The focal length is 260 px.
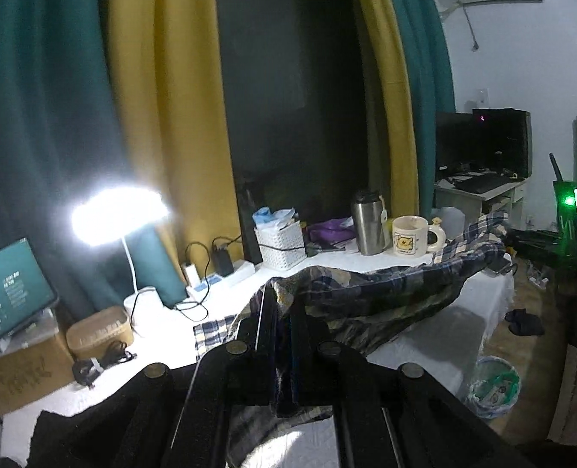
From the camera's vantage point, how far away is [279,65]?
747mm

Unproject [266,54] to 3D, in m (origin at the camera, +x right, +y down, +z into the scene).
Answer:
(-0.069, -0.588, 0.716)

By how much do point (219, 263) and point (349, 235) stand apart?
0.369 m

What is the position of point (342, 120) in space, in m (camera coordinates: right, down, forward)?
(0.207, -0.428, 0.915)

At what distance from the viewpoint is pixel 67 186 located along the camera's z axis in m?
0.368

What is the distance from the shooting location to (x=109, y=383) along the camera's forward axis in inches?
13.56

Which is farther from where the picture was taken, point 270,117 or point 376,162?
point 376,162

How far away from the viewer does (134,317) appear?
19.32 inches

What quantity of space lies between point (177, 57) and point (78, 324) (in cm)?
64.0

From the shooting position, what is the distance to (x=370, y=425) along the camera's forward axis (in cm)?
4.6

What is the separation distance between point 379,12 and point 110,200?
3.356 feet

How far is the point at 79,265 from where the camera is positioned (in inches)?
16.83

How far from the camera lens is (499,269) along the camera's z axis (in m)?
0.442

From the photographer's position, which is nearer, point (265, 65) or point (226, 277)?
point (226, 277)

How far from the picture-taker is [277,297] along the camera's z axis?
114mm

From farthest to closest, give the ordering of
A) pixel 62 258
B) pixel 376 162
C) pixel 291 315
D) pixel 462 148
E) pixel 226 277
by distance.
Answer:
pixel 462 148, pixel 376 162, pixel 226 277, pixel 62 258, pixel 291 315

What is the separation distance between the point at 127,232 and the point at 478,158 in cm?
199.0

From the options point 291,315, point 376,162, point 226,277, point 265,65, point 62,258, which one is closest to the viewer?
point 291,315

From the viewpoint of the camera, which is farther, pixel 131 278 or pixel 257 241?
pixel 257 241

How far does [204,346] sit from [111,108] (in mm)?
478

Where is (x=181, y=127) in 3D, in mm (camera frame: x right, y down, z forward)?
(-237, -237, 516)

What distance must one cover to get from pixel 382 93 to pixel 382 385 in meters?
0.998

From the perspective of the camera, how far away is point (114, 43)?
312mm
